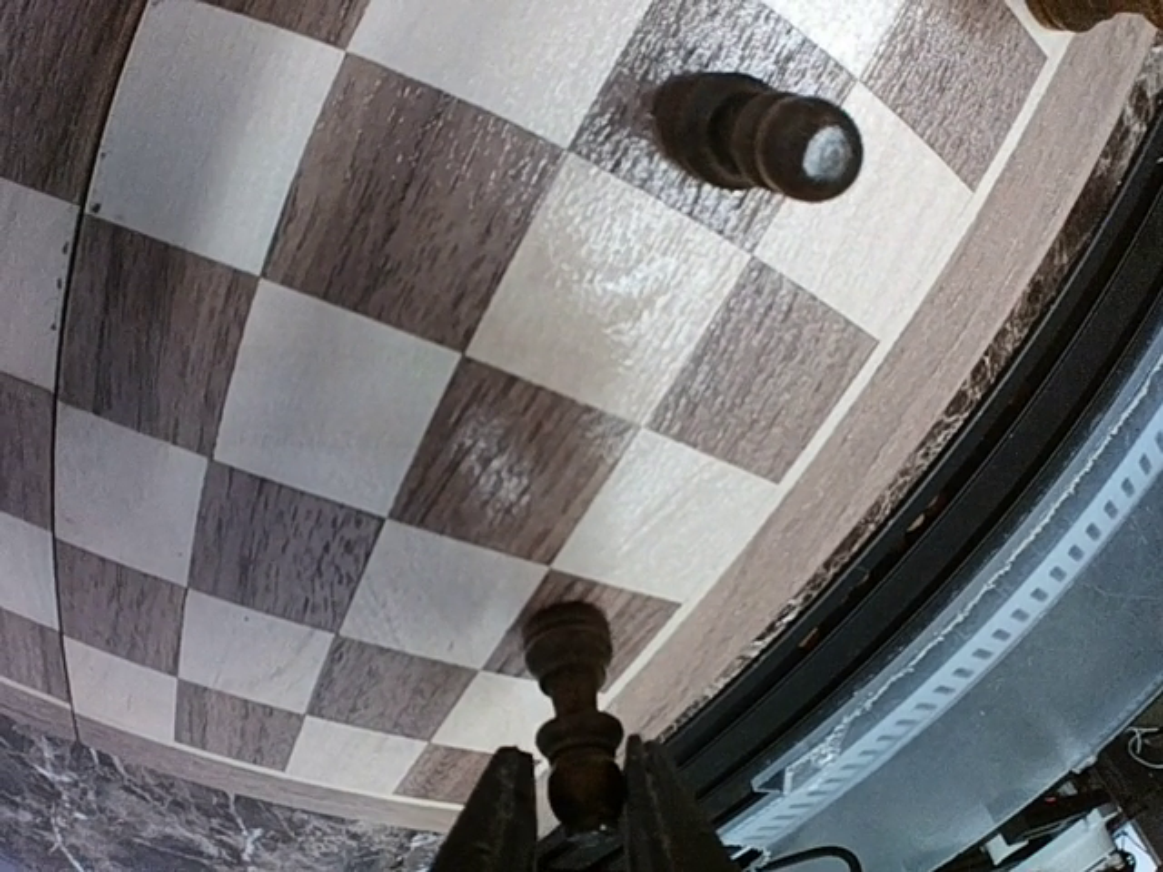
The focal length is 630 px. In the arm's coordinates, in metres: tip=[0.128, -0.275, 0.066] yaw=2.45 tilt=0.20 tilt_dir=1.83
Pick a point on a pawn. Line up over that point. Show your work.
Pawn: at (740, 135)
Where the gripper would land: (581, 768)
Offset right in the image ≈ 0.018 m
Offset up in the image ≈ 0.091 m
Image right, in the arm's axes = (cos(yaw), sin(yaw)) = (cos(2.45), sin(2.45)) = (-0.770, 0.638)
Image up, in the arm's axes = (-sin(yaw), cos(yaw)) = (-0.638, -0.770)
Move = offset right × image right + offset up × image up = 0.018 × (-0.770, 0.638) + 0.091 × (-0.638, -0.770) = (-0.072, -0.059) m
New position = tip + move = (0.128, -0.275) + (-0.072, -0.059) = (0.056, -0.334) m
Distance to move = √((-0.072)² + (-0.059)²) = 0.093 m
Lined up before moving (within 0.02 m)? 0.093 ≥ 0.02, so no
